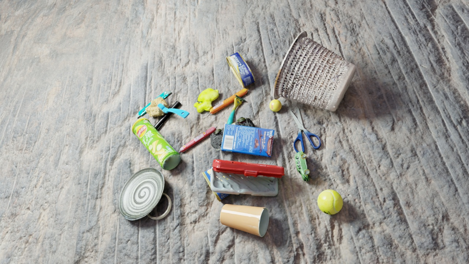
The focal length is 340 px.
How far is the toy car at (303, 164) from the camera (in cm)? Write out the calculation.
Edge pixels: (298, 151), (305, 181)
Physical size ≈ 8.9 cm
Size in pixels = √((305 - 298)² + (181 - 151)²) = 31 px
Depth = focal length × physical size / size in pixels = 340 × 8.9 / 31 = 97.6 cm
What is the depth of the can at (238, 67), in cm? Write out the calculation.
Edge pixels: (231, 55), (250, 84)
Physical size ≈ 12.7 cm
Size in pixels = √((250 - 231)² + (84 - 55)²) = 35 px
Depth = focal length × physical size / size in pixels = 340 × 12.7 / 35 = 123.4 cm
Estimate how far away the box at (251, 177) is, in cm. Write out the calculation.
Edge pixels: (212, 167), (284, 175)
Physical size ≈ 20.5 cm
Size in pixels = √((284 - 212)² + (175 - 167)²) = 72 px
Depth = focal length × physical size / size in pixels = 340 × 20.5 / 72 = 96.8 cm
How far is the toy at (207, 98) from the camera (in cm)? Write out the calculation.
Edge pixels: (212, 88), (198, 112)
Physical size ≈ 10.0 cm
Size in pixels = √((212 - 198)² + (112 - 88)²) = 28 px
Depth = focal length × physical size / size in pixels = 340 × 10.0 / 28 = 121.4 cm
